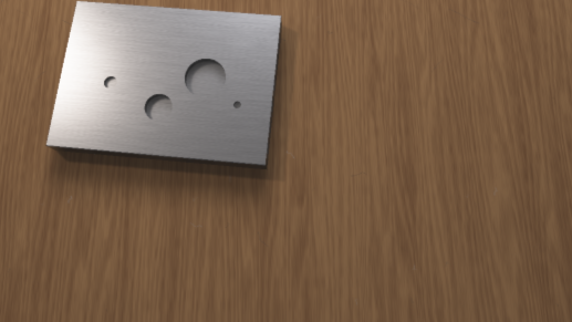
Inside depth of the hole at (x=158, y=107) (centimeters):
0.6
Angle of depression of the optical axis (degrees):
78
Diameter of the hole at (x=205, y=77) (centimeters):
3.7
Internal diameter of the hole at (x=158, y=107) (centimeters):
2.5
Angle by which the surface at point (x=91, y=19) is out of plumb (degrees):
90
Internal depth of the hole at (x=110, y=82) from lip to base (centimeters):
0.3
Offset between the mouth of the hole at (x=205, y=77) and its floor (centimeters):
0.7
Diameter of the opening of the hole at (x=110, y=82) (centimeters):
1.2
